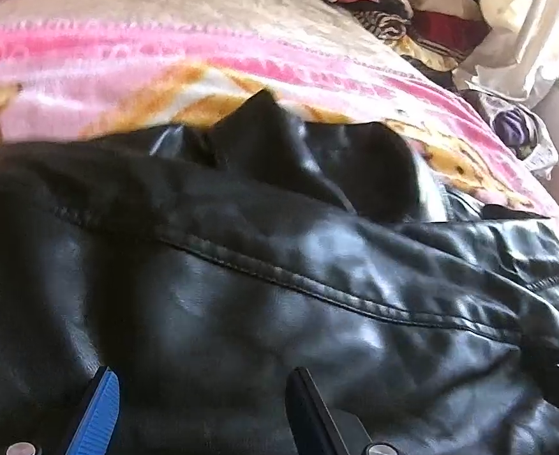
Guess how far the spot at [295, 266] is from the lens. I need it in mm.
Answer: 170
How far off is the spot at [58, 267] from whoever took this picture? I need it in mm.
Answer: 123
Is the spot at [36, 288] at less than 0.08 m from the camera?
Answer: Nope
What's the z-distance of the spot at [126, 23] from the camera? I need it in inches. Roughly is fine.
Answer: 19
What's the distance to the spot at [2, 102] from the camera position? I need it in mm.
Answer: 245
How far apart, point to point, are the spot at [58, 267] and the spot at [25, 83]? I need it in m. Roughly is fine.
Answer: 0.26
